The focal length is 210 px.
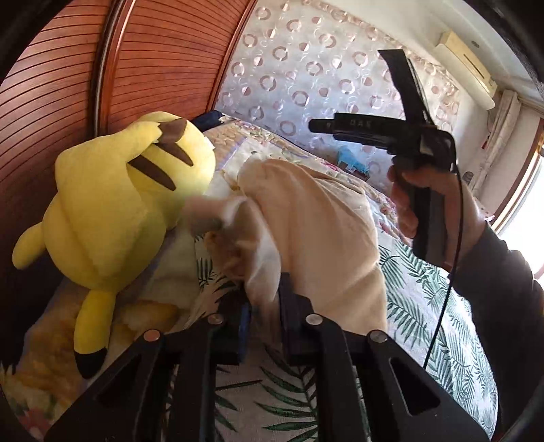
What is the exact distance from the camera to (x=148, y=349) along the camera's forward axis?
5.9 cm

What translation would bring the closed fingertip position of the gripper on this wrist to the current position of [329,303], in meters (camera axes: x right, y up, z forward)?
(0.042, -0.016, 0.001)

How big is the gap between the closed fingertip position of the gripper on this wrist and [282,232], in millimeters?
41

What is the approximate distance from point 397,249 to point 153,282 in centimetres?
42.1

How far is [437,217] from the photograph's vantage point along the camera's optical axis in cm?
14.6

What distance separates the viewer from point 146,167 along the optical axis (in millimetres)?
271

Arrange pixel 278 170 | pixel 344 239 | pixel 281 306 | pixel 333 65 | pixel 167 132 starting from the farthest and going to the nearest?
1. pixel 333 65
2. pixel 167 132
3. pixel 278 170
4. pixel 344 239
5. pixel 281 306

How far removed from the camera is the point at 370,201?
3.324 feet

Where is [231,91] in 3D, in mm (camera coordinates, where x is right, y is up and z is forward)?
(-318, 1228, 1570)

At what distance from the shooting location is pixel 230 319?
0.083 meters

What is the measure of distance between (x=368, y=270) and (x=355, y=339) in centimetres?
9.8

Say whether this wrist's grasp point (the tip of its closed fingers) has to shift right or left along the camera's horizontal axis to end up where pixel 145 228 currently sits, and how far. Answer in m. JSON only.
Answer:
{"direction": "left", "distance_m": 0.168}

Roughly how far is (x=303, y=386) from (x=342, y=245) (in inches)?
4.40

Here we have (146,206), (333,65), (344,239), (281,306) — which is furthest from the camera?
(333,65)

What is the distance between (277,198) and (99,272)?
0.759 ft

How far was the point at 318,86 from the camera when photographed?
4.610 ft

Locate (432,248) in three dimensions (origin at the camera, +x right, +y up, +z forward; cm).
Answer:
(15.9, -1.9, 15.6)

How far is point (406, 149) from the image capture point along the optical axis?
0.145 m

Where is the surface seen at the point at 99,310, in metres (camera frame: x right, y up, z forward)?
(-0.252, -0.123, 0.223)

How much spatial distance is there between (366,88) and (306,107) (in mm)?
563

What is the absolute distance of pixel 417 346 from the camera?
0.526 feet

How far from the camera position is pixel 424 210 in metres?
0.157

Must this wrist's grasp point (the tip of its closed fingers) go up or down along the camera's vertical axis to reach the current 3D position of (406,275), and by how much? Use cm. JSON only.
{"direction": "down", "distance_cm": 3.1}

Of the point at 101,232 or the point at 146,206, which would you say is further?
the point at 146,206

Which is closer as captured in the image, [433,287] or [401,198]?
[401,198]

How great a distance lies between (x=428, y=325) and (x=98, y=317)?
1.518 feet
